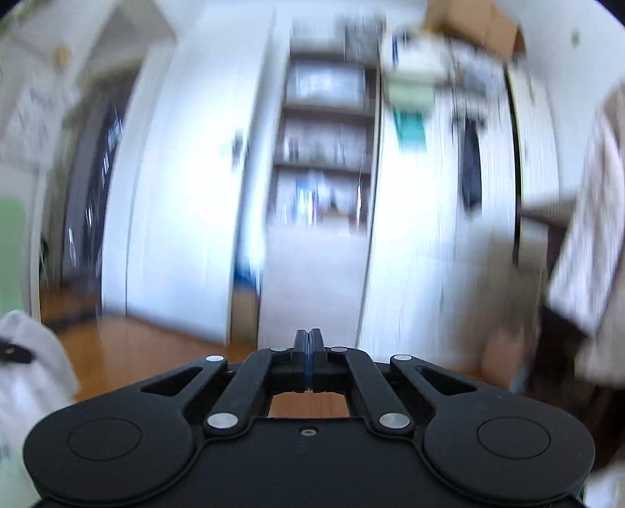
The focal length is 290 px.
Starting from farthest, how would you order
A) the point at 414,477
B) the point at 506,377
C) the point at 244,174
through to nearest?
the point at 244,174
the point at 506,377
the point at 414,477

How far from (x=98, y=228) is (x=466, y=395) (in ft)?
6.74

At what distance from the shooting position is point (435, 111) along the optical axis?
112.0cm

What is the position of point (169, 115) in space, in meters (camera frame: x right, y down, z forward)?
(-0.783, -0.890, 1.339)

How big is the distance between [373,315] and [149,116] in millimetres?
1693

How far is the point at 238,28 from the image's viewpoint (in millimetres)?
1261

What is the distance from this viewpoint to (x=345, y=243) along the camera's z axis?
120.9 cm

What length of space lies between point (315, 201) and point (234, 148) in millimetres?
489

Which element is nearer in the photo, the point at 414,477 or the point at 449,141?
the point at 414,477

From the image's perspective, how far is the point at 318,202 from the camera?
132.3 cm

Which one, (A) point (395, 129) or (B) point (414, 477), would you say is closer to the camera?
(B) point (414, 477)

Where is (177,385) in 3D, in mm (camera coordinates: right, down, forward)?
(-38, 34, 73)

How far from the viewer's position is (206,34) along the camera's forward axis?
1.28m

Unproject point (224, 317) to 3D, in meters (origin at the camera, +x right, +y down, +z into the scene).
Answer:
(-0.398, 0.229, 1.347)

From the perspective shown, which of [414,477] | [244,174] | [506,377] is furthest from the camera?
[244,174]

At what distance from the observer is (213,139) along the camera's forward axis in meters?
1.32

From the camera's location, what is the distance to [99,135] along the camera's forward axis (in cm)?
146.3

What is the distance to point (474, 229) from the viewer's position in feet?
3.86

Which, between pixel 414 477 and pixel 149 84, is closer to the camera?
pixel 414 477

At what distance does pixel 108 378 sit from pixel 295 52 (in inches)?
64.74

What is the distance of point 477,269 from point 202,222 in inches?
53.28

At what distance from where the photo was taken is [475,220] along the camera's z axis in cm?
117.0

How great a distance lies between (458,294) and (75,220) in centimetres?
243.1
